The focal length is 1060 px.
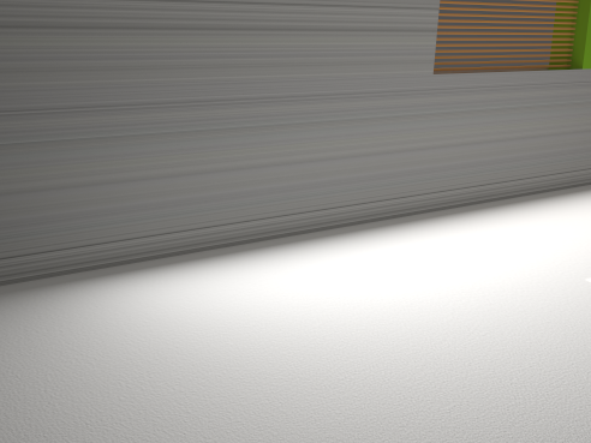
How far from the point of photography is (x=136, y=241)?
3.95 meters

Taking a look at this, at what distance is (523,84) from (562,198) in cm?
67

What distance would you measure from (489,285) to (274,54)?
124 cm

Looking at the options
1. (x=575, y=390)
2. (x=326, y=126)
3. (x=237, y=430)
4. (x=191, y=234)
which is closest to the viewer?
(x=237, y=430)

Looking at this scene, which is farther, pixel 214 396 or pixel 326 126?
pixel 326 126

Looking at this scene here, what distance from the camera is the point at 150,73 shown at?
3830 millimetres

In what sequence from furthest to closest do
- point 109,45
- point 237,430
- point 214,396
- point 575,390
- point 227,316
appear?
1. point 109,45
2. point 227,316
3. point 575,390
4. point 214,396
5. point 237,430

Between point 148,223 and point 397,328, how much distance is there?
109 cm

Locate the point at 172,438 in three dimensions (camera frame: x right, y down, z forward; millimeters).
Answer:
(-293, 518, 2527)

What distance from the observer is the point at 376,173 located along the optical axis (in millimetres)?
4790

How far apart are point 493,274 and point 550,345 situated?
79cm

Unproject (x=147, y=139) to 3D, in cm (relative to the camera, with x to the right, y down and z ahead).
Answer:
(-54, -30, 388)

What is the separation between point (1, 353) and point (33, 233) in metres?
0.72

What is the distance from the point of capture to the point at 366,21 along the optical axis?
179 inches

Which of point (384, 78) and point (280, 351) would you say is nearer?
point (280, 351)

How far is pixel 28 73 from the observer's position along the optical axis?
11.5 ft

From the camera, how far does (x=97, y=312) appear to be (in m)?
3.38

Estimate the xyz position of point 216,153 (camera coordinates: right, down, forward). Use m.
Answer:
(-0.30, -0.27, 4.12)

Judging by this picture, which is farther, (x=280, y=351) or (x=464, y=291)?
(x=464, y=291)

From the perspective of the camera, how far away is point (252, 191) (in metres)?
4.30

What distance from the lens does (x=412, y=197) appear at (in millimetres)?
5003

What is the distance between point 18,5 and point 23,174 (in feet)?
1.83

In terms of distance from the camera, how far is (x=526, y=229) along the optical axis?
192 inches
